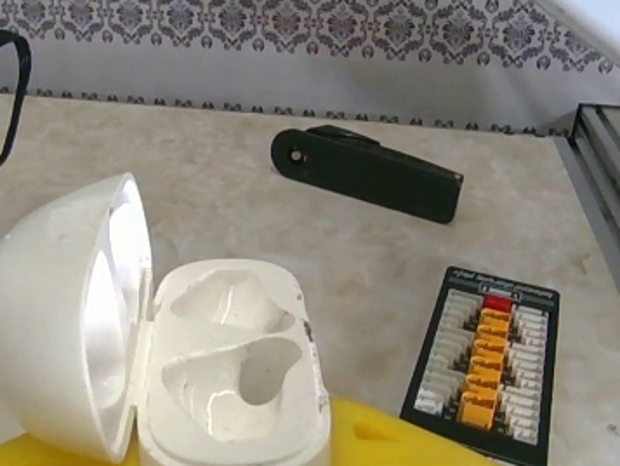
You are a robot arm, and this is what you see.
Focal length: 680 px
Taking the board at (488, 366) as reference, does the white case at (228, 435) lie to the right or left of it in the picture? left
Across the image, toward the black bar, which way does the white case at (228, 435) need to go? Left or right? right
Compared with 3 inches, is the black bar narrower? Answer yes or no. Yes.
Look at the board at (488, 366). Is the white case at (228, 435) closer to the camera than that, or farther? closer
